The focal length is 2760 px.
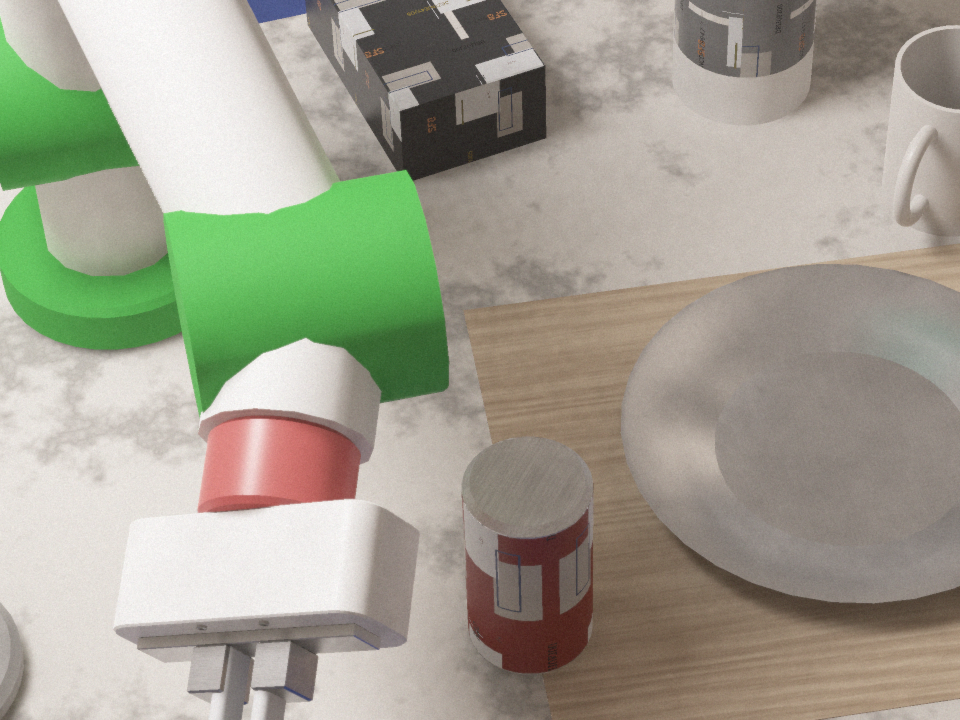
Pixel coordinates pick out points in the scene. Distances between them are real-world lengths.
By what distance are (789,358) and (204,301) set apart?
17.96 inches

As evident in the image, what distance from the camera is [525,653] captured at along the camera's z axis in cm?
143.0

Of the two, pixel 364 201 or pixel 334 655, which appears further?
pixel 334 655

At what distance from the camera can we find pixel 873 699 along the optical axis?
1.43 m

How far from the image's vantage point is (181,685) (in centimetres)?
145.1

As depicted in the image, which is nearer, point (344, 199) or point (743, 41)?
point (344, 199)

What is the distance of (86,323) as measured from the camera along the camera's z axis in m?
1.59

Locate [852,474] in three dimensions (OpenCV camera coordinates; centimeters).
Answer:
(20.6, 6.3, 153.0)

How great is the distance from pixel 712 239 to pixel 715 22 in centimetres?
13.3

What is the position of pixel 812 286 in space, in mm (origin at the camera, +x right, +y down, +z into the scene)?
(194, -43, 1608)

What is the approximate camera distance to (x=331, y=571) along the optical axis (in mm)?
1206

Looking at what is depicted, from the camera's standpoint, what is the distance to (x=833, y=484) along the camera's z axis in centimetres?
152.5

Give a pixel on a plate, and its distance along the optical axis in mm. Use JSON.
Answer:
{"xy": [808, 431], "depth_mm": 1552}

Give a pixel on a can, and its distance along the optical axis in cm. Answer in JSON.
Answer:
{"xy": [528, 554], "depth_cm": 136.9}

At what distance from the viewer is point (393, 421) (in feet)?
5.16

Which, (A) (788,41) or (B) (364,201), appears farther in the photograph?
(A) (788,41)

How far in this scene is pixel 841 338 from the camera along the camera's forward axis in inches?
62.82

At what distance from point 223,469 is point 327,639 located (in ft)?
0.31

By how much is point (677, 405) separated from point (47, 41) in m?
0.40
